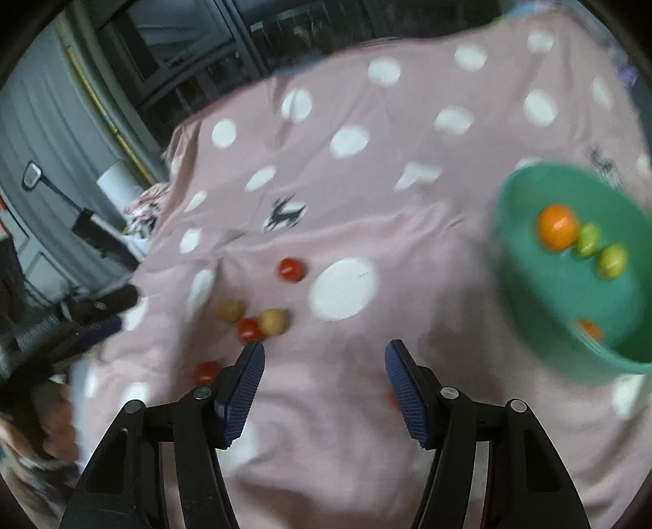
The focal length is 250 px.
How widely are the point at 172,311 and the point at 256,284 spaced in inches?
5.61

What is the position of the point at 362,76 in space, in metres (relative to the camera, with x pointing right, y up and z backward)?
(0.073, 0.407, -0.378)

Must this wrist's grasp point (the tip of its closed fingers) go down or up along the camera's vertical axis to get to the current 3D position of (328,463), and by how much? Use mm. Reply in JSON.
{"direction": "down", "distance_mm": 96}

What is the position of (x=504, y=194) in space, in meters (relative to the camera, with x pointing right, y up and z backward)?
(0.131, 0.062, -0.142)

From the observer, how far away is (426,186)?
248mm

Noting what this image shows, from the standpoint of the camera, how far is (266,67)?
2.584 feet

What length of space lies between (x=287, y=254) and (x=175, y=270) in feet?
0.720

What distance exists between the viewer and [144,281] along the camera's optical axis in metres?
0.398

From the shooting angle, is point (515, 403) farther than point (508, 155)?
No

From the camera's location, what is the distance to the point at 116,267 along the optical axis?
139.5 centimetres

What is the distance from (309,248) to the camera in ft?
0.893

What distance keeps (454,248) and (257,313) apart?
20.6 centimetres

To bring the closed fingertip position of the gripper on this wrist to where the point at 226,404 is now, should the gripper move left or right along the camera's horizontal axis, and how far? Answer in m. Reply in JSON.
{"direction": "left", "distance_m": 0.032}

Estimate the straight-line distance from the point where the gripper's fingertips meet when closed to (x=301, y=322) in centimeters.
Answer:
11.1

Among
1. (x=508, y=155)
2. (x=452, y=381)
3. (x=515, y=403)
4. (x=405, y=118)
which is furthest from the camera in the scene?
(x=405, y=118)

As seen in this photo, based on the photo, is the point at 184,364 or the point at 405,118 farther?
the point at 405,118

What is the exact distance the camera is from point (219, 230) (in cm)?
37.7

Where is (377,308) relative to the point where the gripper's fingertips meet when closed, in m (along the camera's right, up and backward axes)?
(0.045, 0.011, -0.088)

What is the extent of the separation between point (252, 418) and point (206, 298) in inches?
5.76

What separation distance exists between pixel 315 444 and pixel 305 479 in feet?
0.098

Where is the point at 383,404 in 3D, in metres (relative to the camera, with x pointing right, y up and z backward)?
(0.042, -0.090, -0.162)

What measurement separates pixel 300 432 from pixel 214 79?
1.332 m

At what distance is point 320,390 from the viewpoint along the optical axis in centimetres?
18.7

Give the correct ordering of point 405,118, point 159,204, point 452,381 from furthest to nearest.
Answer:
point 159,204 → point 405,118 → point 452,381

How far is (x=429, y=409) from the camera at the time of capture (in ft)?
0.219

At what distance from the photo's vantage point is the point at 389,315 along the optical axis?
0.680ft

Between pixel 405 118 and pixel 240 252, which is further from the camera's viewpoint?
pixel 405 118
